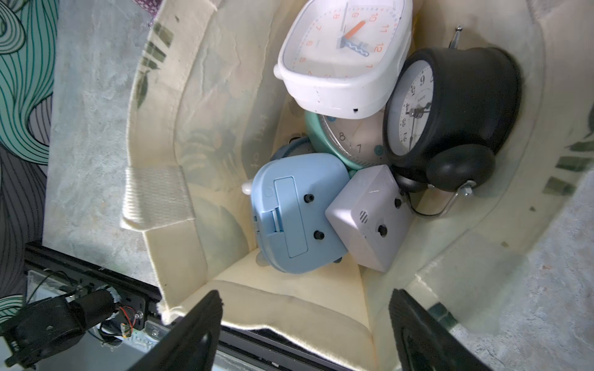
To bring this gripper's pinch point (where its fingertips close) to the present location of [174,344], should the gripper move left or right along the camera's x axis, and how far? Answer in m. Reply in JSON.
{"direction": "left", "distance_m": 0.041}

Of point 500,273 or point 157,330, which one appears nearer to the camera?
point 500,273

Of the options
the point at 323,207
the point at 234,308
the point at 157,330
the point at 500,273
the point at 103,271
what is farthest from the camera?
the point at 103,271

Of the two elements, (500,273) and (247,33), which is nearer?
(500,273)

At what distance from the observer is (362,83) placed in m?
0.142

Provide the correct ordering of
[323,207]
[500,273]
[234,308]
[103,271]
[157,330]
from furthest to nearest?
[103,271] → [157,330] → [323,207] → [234,308] → [500,273]

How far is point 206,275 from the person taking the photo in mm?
144

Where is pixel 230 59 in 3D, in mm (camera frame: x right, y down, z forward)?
(-62, -100, 180)

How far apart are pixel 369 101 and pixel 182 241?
15.9 centimetres

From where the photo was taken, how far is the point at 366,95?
14.8cm

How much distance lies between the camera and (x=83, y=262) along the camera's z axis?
0.498 metres

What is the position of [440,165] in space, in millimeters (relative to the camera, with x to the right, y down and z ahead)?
(83, -10, 126)

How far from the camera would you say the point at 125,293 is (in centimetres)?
44.9

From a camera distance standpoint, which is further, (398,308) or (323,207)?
(323,207)

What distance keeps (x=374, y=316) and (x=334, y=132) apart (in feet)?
0.444

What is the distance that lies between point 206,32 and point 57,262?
701 millimetres

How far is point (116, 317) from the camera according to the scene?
44.8cm

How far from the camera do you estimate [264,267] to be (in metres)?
0.168

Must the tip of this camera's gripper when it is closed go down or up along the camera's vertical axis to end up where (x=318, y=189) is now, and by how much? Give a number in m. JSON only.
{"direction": "up", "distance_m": 0.046}

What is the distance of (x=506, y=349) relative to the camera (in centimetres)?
30.1

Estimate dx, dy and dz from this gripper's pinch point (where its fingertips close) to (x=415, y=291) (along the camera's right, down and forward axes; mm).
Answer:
(62, 5, 20)

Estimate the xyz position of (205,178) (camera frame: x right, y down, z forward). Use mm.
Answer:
(-81, -4, 175)

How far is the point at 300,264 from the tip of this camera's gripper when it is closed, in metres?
0.061

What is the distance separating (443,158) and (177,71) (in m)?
0.186

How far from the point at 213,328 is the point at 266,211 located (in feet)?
0.248

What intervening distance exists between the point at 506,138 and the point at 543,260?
29.7cm

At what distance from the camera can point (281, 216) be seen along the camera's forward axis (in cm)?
15.7
